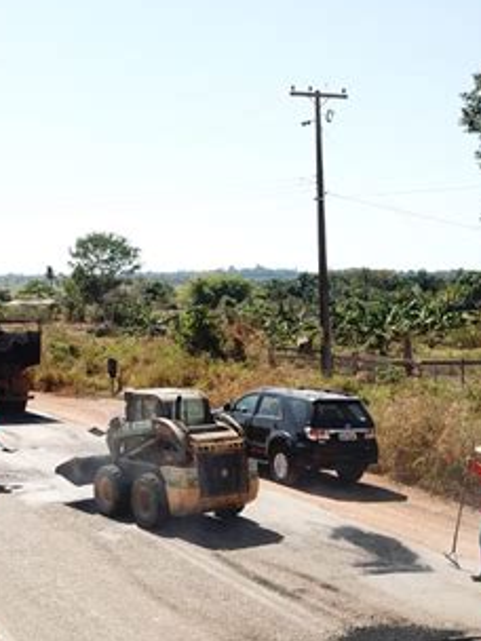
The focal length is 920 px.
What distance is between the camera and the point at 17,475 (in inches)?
706

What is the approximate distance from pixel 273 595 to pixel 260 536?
2589mm

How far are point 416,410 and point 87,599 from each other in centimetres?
948

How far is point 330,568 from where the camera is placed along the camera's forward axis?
1250cm

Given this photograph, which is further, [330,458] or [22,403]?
[22,403]

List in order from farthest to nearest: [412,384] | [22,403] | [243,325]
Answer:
[243,325] → [22,403] → [412,384]

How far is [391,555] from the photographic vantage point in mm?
13253

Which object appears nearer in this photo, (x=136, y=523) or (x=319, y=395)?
(x=136, y=523)

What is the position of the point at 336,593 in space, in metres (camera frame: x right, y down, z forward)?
(1.16, 3.36, 11.49)

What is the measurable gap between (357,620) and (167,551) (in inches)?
129

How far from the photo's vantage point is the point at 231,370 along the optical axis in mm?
29379

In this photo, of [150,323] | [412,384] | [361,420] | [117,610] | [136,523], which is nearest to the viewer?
[117,610]

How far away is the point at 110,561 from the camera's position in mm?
12406

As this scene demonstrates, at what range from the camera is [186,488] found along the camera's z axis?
13533mm

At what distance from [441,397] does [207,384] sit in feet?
32.5

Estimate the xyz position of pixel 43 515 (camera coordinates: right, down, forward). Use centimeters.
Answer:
(-322, 319, 1484)

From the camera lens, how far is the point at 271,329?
47.8 m

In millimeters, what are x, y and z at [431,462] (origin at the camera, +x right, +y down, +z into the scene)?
(3583, 2699, 17794)

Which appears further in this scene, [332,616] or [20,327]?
[20,327]

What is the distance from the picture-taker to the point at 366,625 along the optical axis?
10.5 m

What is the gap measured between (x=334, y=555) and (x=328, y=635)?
3.04 metres

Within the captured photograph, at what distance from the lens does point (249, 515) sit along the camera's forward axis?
49.6 feet

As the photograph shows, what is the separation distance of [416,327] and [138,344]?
13141mm
